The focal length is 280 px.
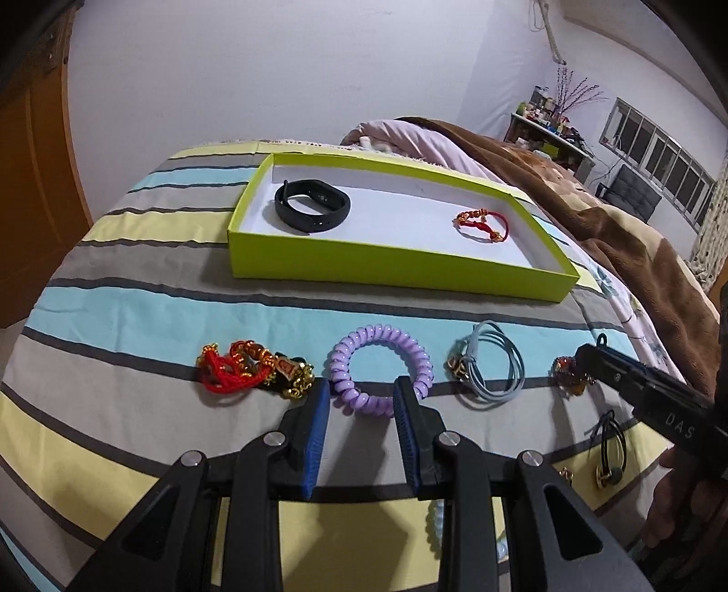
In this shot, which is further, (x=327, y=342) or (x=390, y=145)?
(x=390, y=145)

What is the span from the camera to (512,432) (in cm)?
12.9

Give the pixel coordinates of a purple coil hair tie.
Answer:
(380, 369)

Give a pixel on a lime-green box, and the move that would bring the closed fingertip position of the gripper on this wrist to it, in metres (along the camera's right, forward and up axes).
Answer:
[391,271], offset (0.020, 0.039, 0.060)

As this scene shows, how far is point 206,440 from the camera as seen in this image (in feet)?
0.33

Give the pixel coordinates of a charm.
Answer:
(608,451)

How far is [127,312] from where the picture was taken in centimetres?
12.9

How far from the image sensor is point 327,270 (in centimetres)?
16.4

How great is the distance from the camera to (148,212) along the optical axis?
196 millimetres

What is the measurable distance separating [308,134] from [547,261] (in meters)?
1.25

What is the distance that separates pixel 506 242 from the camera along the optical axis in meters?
0.26

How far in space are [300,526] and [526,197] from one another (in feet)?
1.70

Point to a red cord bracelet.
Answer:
(481, 224)

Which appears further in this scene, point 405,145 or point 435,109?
point 435,109

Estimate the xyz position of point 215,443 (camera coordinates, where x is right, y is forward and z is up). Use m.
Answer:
(-0.063, 0.102, -0.057)

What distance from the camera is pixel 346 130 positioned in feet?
3.89

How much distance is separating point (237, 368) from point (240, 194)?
191mm

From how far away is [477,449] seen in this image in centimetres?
7.1

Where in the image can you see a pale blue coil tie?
(439, 515)

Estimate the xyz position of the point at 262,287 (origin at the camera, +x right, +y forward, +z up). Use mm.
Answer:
(-59, 163, 16)

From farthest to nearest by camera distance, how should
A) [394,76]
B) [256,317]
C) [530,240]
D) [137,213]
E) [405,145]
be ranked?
[394,76] → [405,145] → [530,240] → [137,213] → [256,317]

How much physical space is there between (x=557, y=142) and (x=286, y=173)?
2516mm

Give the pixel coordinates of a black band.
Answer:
(313, 205)
